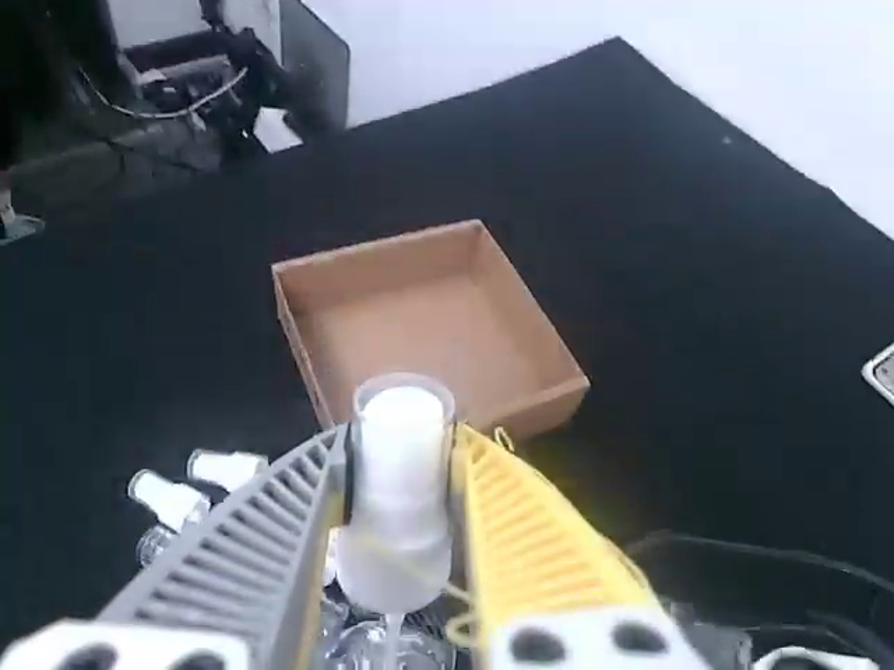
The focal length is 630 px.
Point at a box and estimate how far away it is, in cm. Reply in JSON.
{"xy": [421, 328], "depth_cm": 46.7}
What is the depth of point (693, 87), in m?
0.668
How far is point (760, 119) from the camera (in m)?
0.626
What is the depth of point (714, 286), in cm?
51.3
